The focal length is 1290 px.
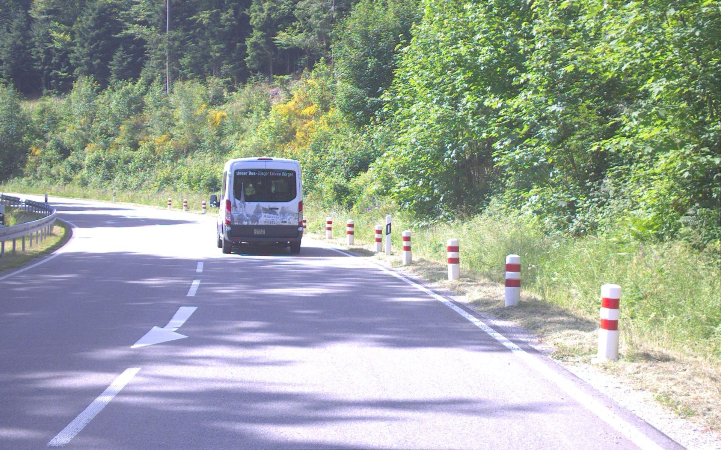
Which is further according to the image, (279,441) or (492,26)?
(492,26)

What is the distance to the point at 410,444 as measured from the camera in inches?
322

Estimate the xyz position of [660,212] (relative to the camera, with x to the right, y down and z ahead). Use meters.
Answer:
(4.71, -0.12, 20.05)

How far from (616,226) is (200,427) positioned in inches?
611

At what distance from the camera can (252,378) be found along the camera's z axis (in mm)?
10971

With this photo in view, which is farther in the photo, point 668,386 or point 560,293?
point 560,293

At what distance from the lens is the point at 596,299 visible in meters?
19.4

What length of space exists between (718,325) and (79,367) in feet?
23.0

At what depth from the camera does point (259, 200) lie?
104ft

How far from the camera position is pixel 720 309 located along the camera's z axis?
1433 centimetres

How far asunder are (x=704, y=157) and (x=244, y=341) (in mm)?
6978

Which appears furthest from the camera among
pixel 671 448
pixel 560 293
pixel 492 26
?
pixel 492 26

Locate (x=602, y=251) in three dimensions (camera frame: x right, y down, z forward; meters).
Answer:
(3.87, 0.49, 20.35)

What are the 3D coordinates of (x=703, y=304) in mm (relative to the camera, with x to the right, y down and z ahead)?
(4067, 986, 15143)

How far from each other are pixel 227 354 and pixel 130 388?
224 centimetres

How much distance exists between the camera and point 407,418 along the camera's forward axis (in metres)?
9.11

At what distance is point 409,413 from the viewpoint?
948 centimetres

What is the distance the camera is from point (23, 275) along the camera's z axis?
24718 mm

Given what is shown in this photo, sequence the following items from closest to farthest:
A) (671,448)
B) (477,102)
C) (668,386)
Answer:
1. (671,448)
2. (668,386)
3. (477,102)

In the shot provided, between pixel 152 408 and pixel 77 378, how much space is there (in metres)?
1.78

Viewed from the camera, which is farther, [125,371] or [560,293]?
[560,293]

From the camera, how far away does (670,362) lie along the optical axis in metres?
12.0

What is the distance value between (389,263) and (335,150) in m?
42.5
